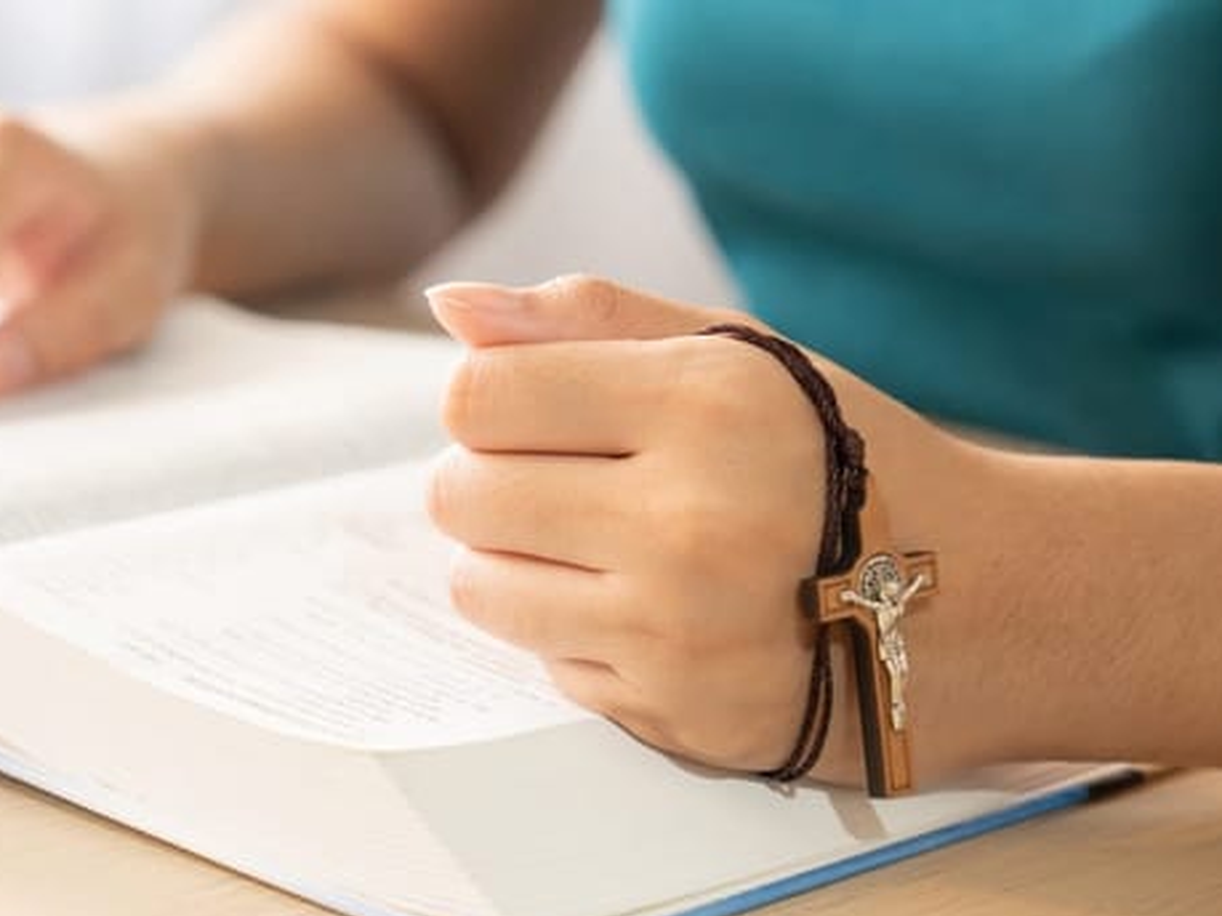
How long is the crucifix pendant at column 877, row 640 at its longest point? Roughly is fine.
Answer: Estimated 0.05 m.
